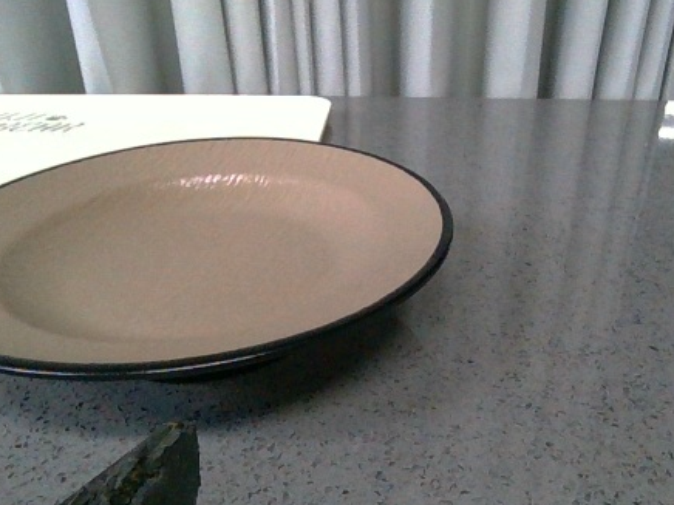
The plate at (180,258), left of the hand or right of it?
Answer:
left
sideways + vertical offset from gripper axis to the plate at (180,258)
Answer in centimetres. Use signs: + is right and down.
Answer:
(-11, 6)
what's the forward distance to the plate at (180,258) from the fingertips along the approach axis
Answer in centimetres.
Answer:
19
